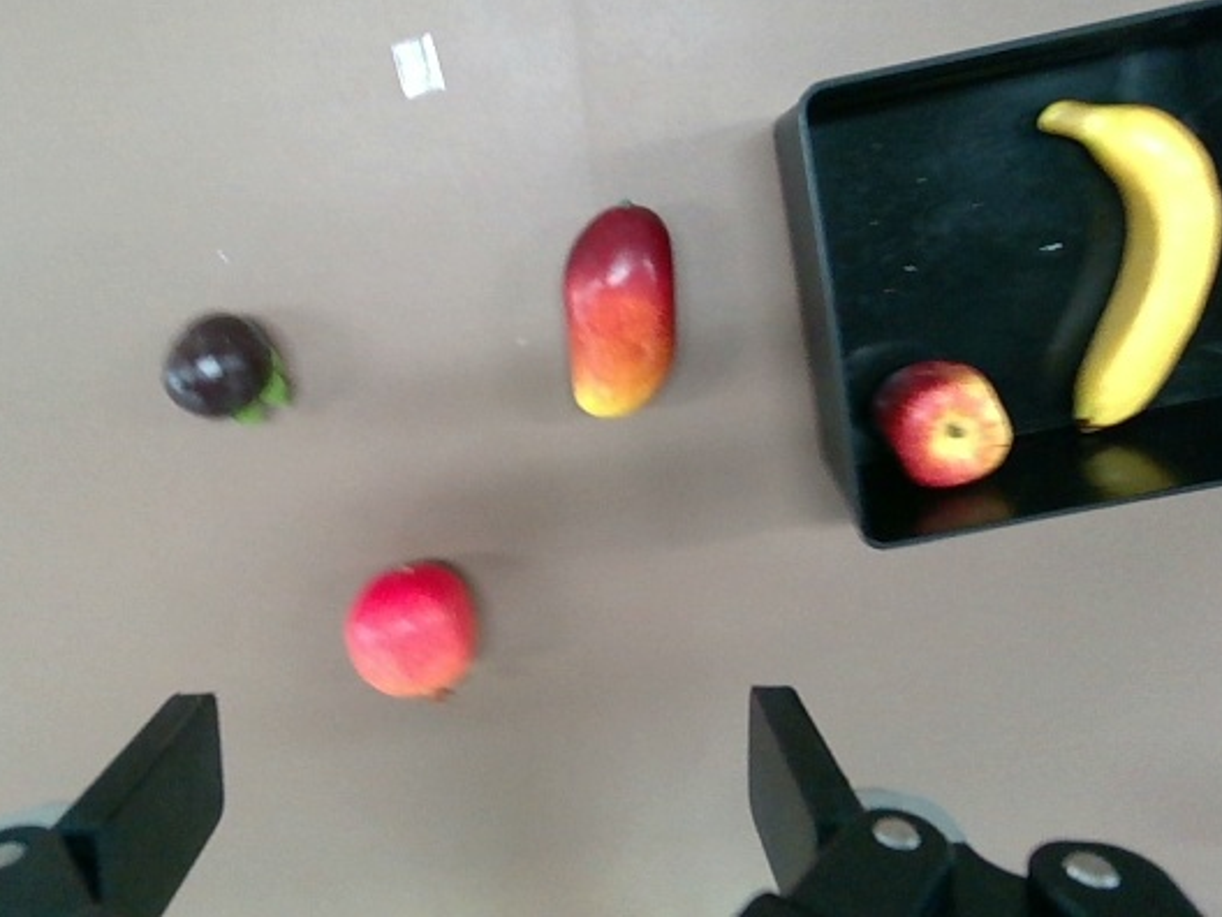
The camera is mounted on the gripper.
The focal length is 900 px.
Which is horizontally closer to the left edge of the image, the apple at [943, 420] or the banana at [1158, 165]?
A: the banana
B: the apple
B
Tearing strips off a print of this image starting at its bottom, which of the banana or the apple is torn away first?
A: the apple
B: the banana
A
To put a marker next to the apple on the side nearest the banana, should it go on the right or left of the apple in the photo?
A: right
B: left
A
